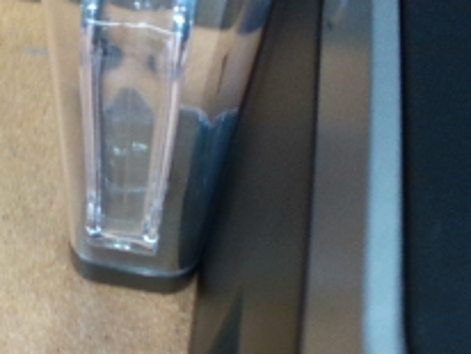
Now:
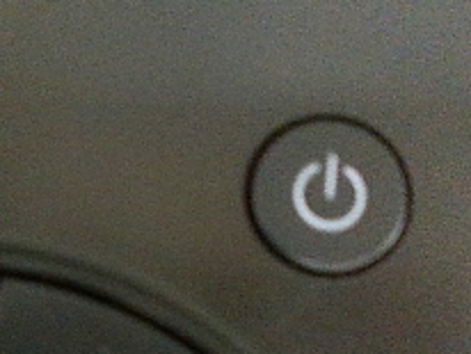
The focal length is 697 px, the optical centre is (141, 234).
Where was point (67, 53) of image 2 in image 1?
out of view
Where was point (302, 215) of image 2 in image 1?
out of view
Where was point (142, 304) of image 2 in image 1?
out of view
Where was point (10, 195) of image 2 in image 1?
out of view
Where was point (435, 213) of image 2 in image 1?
out of view
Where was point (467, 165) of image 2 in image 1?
out of view
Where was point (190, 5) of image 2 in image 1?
out of view
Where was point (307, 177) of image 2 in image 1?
out of view
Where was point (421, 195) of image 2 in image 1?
out of view
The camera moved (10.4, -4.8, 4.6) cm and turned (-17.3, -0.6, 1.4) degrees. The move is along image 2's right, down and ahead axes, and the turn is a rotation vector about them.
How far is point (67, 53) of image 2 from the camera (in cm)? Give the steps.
Match in image 1: out of view, so can't triangulate
Depth ≈ 5.3 cm
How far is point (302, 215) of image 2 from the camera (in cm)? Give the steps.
Match in image 1: out of view, so can't triangulate
Depth ≈ 5.2 cm
